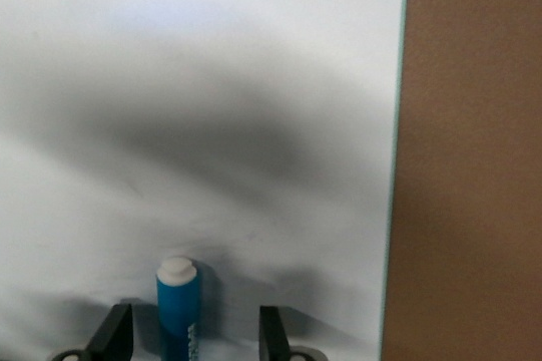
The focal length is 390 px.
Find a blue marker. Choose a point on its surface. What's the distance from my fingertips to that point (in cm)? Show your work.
Where the fingertips would meet: pixel (198, 327), depth ≈ 16.4 cm
Blue marker: pixel (177, 280), depth ≈ 14.6 cm
Forward = object depth - fingertip depth = 14.6 - 16.4 = -1.8 cm
Right of the fingertips ≈ -0.6 cm
Down from the fingertips ≈ -2.4 cm
Straight-line distance = √(forward² + right² + down²) = √((-1.8)² + (-0.6)² + (-2.4)²) = 3.1 cm
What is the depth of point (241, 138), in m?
0.14
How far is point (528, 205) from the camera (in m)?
0.15
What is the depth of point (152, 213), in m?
0.15
